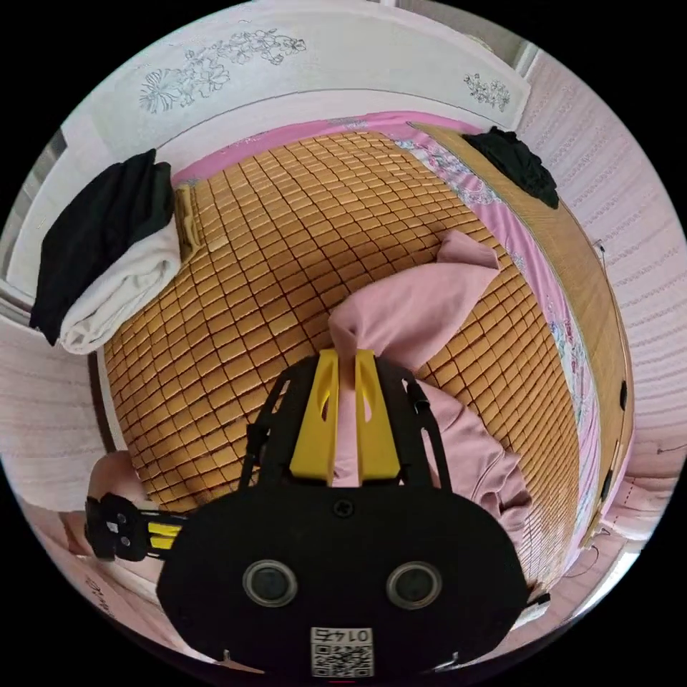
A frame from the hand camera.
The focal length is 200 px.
[request] What distance separates point column 524, row 358 from point column 177, row 317 in cm? Use a full sentence.
[reply] The segment joining point column 524, row 358 and point column 177, row 317 has a length of 58.4 cm.
[request] What distance separates point column 417, row 239 from point column 487, row 378 in cm? Use a full sentence.
[reply] The segment joining point column 417, row 239 and point column 487, row 378 has a length of 24.9 cm.
[request] What distance separates point column 232, row 334 from point column 289, row 194 in cm? Use a full sentence.
[reply] The segment joining point column 232, row 334 and point column 289, row 194 has a length of 26.6 cm.
